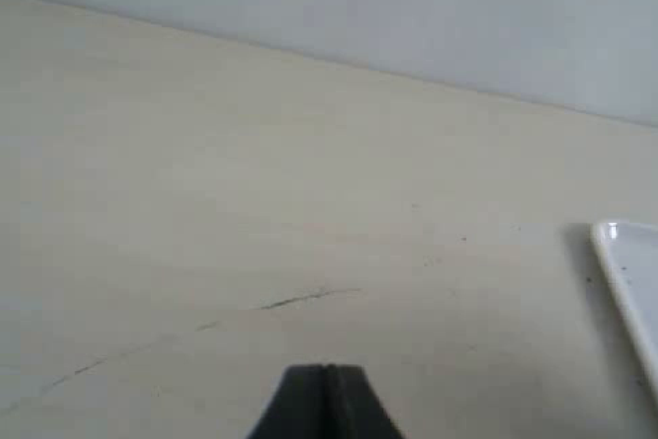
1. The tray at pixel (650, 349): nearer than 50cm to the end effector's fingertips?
Yes.
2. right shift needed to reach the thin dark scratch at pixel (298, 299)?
No.
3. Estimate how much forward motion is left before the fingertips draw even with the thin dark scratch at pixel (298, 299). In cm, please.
About 27cm, forward only.
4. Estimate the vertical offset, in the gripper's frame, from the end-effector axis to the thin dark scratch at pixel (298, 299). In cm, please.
It's 11cm down.
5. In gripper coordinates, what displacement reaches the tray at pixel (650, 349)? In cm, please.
It's 20cm right, 14cm down and 27cm forward in the gripper's frame.
